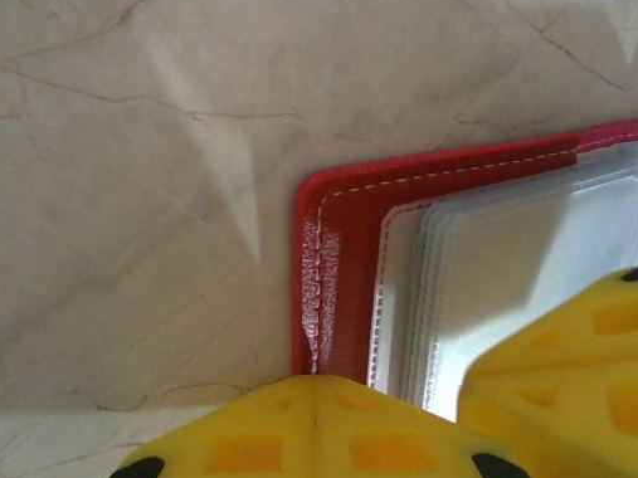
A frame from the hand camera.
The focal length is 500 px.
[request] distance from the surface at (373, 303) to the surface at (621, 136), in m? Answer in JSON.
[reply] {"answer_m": 0.066}
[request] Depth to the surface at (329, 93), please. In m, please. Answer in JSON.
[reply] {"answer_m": 0.071}
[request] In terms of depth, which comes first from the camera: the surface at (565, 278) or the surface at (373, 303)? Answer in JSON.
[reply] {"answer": "surface at (373, 303)"}
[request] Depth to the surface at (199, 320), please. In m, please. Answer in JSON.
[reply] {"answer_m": 0.078}
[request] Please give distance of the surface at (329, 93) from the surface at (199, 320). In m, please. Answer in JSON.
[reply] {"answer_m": 0.040}
